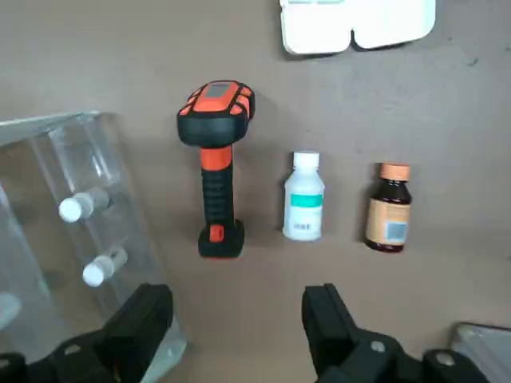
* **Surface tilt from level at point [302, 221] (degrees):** 6
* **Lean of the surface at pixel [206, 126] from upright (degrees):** 86
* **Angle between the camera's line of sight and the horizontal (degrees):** 76
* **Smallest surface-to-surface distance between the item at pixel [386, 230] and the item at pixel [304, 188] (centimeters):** 5.3
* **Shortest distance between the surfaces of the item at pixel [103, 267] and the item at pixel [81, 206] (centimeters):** 5.1
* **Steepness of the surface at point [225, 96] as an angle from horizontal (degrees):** 67
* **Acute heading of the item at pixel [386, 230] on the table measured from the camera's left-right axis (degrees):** 87
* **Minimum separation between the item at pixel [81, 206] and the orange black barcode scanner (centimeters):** 14.1
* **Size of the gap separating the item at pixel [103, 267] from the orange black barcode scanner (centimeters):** 13.2
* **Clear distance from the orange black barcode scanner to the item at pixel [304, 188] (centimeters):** 4.3
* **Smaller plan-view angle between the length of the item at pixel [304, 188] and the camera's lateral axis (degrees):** 89
